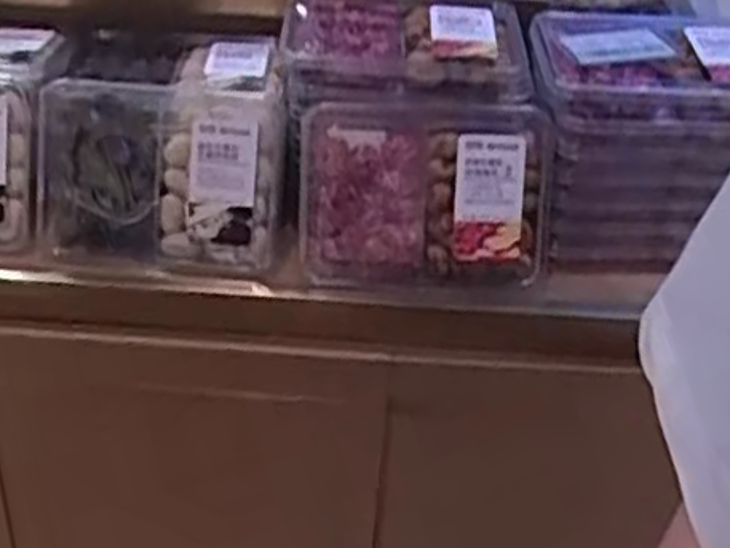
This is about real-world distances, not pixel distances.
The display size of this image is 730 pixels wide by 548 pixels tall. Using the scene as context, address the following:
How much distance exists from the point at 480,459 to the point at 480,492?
0.133ft

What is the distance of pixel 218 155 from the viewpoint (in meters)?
0.93

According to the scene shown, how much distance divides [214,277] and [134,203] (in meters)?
0.13

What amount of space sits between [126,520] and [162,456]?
0.13 m

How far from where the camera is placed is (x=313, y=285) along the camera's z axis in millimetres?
949

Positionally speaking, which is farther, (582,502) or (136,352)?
(582,502)

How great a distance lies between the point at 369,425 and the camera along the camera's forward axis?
1.06m

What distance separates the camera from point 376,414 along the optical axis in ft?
3.45

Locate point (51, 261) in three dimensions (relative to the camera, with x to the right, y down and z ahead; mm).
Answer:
(-277, -11, 946)

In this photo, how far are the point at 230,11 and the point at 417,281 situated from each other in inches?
13.61

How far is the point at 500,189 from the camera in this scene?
94.8cm

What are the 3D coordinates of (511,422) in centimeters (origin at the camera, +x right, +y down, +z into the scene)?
(13.7, 13.9, 103.1)

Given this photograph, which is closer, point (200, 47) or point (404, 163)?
point (404, 163)

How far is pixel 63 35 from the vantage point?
107.5cm

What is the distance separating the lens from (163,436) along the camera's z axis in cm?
102.5

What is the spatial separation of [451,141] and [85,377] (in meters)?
0.40

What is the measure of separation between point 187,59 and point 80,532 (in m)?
0.52

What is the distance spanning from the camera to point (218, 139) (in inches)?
36.60

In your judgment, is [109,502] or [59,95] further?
[109,502]

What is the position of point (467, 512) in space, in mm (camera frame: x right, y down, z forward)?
(99, 232, 1070)

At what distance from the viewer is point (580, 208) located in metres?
0.95
